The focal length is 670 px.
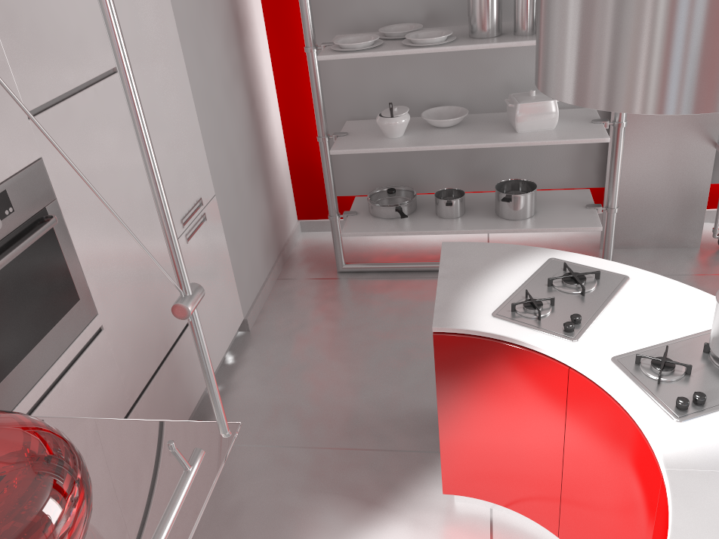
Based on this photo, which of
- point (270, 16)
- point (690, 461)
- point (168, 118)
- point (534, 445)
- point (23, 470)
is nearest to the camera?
point (23, 470)

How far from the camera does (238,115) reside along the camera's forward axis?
3.81 metres

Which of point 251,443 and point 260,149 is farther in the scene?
point 260,149

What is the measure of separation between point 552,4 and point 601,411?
3.65 feet

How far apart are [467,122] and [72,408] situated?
2622 mm

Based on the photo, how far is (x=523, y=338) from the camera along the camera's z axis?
2091 mm

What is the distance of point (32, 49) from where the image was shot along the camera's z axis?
210 centimetres

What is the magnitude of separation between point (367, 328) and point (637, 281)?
5.82 feet

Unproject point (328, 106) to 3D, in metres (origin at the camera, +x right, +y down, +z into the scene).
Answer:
(-0.19, -1.02, 4.18)

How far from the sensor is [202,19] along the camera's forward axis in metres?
3.35

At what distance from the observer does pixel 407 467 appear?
285cm

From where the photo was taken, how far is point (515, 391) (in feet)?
7.21

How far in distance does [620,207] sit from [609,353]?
2.41 metres

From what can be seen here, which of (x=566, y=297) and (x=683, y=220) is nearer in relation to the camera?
(x=566, y=297)

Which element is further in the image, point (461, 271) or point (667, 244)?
point (667, 244)

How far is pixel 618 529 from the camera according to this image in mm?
1976

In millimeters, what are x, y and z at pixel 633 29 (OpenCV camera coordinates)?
(578, -506, 1413)

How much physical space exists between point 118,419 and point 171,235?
0.29 meters

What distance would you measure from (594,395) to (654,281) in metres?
0.59

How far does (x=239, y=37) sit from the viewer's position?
3850 mm

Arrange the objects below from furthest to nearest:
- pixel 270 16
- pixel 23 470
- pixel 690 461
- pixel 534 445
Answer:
pixel 270 16, pixel 534 445, pixel 690 461, pixel 23 470

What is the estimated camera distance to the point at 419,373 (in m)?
3.39

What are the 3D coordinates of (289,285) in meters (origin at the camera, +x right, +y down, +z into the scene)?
(-0.45, 0.10, 4.31)
